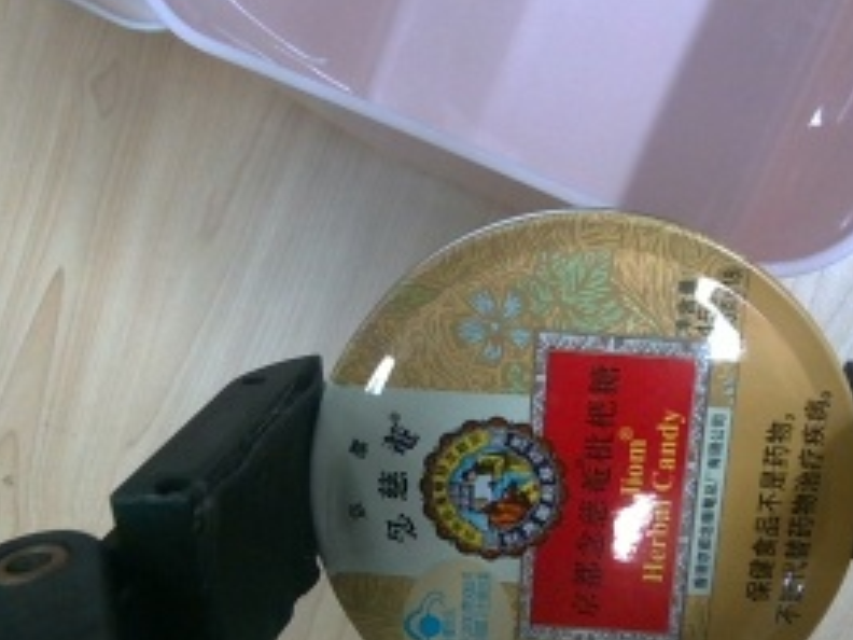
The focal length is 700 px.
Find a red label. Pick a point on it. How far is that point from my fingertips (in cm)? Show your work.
Where the fingertips would meet: pixel (573, 428), depth ≈ 11.4 cm
Red label: pixel (615, 395), depth ≈ 8.4 cm
Ahead = object depth − fingertip depth = 8.4 − 11.4 = -3.0 cm
Right of the fingertips ≈ 0.3 cm
Down from the fingertips ≈ -0.6 cm
Straight-line distance = √(ahead² + right² + down²) = √((-3.0)² + 0.3² + (-0.6)²) = 3.1 cm
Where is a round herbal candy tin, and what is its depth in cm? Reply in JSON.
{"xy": [586, 441], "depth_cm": 8.5}
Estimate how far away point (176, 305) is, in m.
0.277
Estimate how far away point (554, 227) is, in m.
0.083
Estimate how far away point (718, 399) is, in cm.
8.4
